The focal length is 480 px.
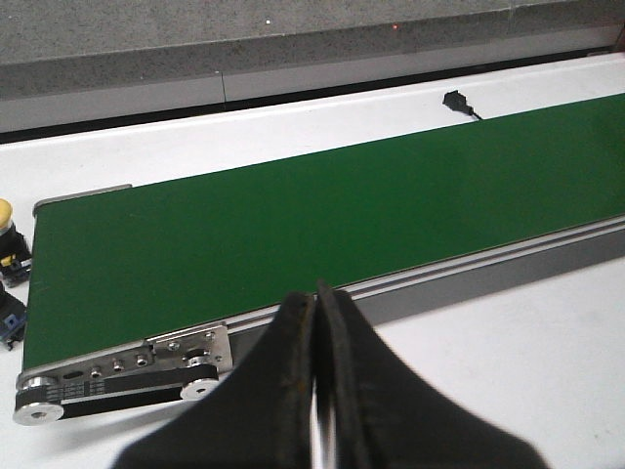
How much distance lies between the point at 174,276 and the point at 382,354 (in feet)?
0.96

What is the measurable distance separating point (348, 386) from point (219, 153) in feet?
1.63

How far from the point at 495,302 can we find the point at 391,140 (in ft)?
0.58

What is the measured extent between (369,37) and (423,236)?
303mm

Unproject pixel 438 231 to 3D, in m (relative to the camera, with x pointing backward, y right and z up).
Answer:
(-0.388, 0.102, -0.015)

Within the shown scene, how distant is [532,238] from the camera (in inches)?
15.23

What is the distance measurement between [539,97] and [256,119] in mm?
374

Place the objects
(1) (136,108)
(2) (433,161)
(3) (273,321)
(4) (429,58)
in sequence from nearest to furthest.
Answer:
(3) (273,321)
(2) (433,161)
(1) (136,108)
(4) (429,58)

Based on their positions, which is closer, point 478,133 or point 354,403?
point 354,403

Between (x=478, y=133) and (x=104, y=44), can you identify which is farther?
(x=104, y=44)

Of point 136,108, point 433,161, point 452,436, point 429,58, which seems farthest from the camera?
point 429,58

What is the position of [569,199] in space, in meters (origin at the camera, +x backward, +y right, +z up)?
(-0.414, 0.220, 0.011)

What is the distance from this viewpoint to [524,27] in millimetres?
641

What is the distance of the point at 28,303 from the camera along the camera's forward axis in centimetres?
33.8

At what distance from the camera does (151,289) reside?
0.34 metres

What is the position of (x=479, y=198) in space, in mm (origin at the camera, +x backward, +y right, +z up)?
(-413, 143, 12)

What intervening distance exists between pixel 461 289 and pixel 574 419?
0.12 metres

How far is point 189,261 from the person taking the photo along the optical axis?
0.36m

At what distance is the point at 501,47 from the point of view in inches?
26.07

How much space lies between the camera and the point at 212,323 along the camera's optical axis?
1.084 feet

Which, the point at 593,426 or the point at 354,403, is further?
the point at 593,426

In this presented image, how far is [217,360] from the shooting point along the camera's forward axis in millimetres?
354

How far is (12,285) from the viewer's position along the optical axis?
0.42m
